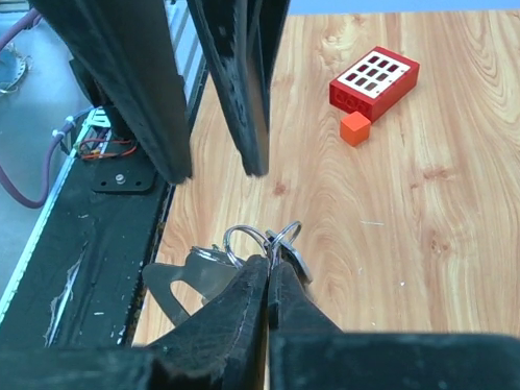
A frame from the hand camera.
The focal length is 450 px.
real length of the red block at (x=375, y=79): 0.104 metres.
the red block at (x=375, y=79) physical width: 0.071 metres.
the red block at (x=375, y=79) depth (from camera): 0.529 metres.
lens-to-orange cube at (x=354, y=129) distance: 0.497 metres.
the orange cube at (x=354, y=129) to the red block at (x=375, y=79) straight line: 0.079 metres.
